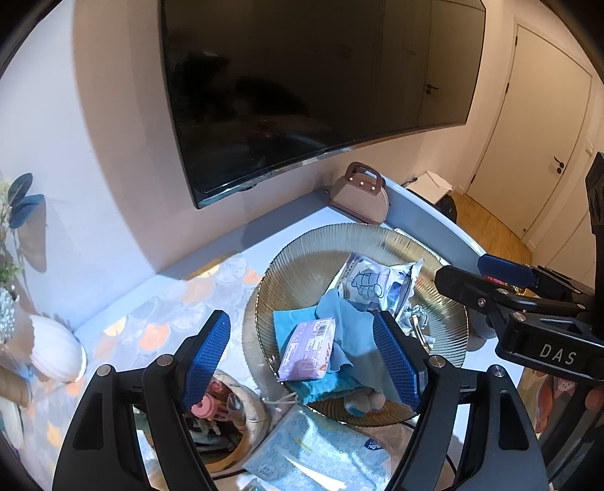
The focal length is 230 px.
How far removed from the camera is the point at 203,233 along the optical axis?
1.184 ft

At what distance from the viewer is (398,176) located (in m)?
0.74

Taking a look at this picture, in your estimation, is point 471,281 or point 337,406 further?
point 337,406

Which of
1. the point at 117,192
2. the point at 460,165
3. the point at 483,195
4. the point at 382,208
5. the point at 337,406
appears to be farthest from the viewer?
the point at 483,195

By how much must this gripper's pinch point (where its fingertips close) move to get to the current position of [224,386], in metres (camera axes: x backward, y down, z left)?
(-0.009, 0.061, 0.053)

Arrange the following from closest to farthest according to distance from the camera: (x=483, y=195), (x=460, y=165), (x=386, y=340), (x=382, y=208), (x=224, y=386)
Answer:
(x=386, y=340) < (x=224, y=386) < (x=382, y=208) < (x=460, y=165) < (x=483, y=195)

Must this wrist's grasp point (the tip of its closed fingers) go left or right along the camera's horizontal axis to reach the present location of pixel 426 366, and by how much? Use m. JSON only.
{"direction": "right", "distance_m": 0.046}

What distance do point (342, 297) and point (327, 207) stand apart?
220 millimetres

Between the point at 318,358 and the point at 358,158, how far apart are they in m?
0.47

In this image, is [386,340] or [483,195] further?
[483,195]

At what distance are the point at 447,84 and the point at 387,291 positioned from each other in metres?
0.53

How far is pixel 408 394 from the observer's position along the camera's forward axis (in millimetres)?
66

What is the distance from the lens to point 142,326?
0.27 meters

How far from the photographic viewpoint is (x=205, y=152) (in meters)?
0.17

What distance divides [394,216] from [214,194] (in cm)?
33.2

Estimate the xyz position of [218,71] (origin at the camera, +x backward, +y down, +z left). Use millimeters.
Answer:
(-133, -141, 64)

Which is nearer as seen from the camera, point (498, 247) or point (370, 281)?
point (370, 281)

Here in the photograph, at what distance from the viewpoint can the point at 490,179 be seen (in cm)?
162.5

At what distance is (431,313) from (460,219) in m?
1.82

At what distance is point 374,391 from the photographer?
0.647 feet

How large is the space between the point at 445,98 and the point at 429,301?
19.31 inches

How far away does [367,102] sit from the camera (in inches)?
10.14

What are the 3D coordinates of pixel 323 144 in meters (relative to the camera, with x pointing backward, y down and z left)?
(-0.259, -0.130, -0.029)

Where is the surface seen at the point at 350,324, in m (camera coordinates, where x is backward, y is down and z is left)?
(-0.240, 0.079, -0.056)

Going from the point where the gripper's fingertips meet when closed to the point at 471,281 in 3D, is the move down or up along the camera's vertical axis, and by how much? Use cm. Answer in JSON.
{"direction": "up", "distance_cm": 1.9}

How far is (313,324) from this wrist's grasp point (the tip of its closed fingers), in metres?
0.11

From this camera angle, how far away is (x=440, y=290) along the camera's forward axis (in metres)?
0.12
